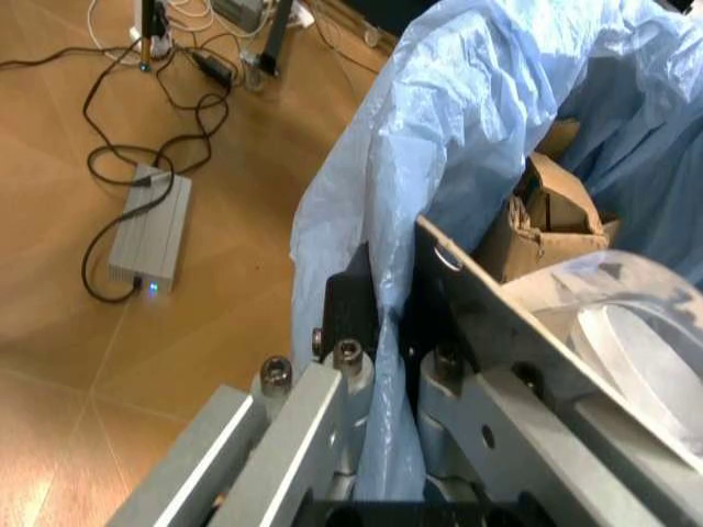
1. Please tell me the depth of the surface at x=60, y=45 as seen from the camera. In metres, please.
1.010 metres
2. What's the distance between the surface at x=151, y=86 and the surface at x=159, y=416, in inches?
30.6 inches
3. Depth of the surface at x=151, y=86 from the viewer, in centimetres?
109.1 centimetres
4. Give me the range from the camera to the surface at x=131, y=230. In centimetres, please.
82.6 centimetres
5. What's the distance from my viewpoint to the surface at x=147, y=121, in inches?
40.6 inches
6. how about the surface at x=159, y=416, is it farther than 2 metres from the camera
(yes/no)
no
